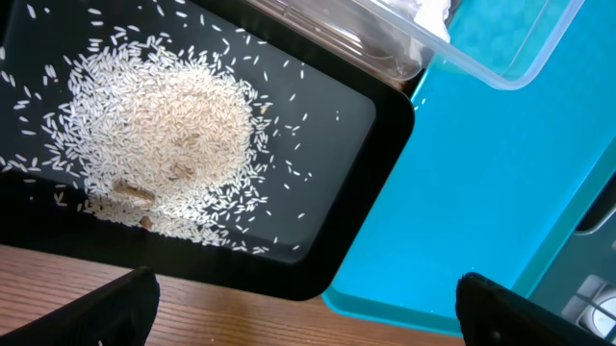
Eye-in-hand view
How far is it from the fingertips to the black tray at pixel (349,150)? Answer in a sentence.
Distance is 0.189 m.
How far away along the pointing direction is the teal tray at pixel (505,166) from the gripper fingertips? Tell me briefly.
0.233 m forward.
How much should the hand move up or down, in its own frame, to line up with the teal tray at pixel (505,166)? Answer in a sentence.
Move 0.068 m down.
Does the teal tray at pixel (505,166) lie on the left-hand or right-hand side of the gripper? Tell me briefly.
Right, that's it.
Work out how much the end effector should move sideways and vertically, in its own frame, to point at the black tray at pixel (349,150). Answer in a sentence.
Go 0.036 m right and 0.030 m down.
